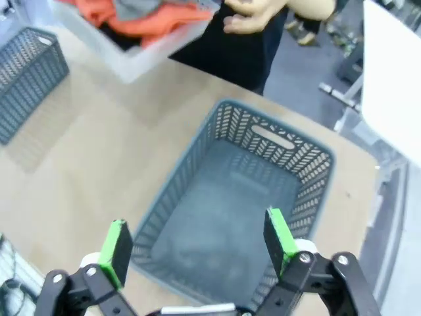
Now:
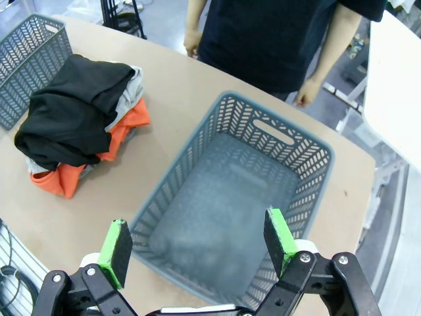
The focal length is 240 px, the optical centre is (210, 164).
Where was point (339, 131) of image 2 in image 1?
[338, 131]
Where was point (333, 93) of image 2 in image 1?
[330, 93]
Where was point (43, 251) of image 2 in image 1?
[46, 266]
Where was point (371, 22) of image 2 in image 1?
[364, 19]
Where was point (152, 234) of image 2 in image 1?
[154, 245]
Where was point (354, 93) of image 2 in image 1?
[351, 92]
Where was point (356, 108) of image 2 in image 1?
[353, 106]
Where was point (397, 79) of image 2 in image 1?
[394, 76]
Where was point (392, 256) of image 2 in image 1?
[396, 253]
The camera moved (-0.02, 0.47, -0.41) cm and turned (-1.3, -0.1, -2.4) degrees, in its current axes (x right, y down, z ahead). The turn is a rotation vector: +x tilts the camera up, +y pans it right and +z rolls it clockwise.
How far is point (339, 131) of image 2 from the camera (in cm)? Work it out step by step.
Same point in image 1: (338, 131)
Lens distortion: too large to triangulate
Depth ≈ 147.9 cm
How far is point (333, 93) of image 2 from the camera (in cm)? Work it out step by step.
Same point in image 1: (330, 93)
Lens distortion: too large to triangulate
Depth ≈ 173.3 cm
